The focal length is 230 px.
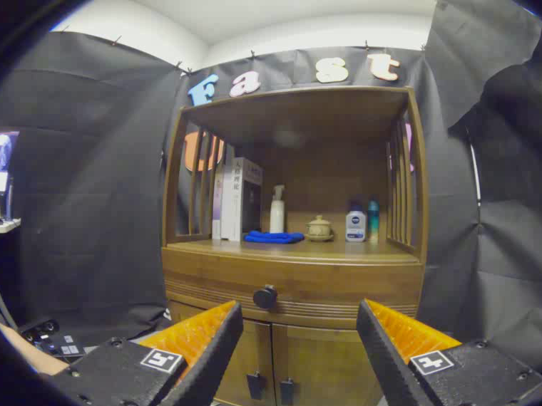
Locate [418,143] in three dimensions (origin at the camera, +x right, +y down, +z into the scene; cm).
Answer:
(25.8, -12.9, 33.7)

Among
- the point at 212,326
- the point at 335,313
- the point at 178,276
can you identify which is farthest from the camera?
the point at 178,276

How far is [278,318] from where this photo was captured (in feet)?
1.247

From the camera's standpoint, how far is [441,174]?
788 mm

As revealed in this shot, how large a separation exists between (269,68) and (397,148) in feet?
3.706

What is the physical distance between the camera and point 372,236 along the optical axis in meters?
0.648

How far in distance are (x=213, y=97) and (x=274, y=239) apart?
1229mm

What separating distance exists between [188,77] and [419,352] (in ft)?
6.697

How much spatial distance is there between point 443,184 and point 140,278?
5.616 ft

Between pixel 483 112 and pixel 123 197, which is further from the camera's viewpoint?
pixel 123 197

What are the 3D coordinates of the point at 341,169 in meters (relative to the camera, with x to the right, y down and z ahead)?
(0.226, -0.129, 0.720)

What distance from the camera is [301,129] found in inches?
25.25

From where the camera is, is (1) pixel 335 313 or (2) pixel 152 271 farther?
(2) pixel 152 271

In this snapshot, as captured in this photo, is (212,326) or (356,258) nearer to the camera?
(212,326)

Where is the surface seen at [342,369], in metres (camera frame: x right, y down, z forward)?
(0.128, 0.388, 0.326)

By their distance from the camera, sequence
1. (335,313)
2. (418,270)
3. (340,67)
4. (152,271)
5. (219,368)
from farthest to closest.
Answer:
1. (152,271)
2. (340,67)
3. (335,313)
4. (418,270)
5. (219,368)

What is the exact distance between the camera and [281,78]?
114.8 cm

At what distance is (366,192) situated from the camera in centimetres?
68.4

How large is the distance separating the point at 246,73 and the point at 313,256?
1390 millimetres

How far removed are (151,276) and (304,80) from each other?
1.593m

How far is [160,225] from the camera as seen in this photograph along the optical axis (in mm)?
1303

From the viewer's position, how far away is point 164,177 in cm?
133.6

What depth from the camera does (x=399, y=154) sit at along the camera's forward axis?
47.7cm
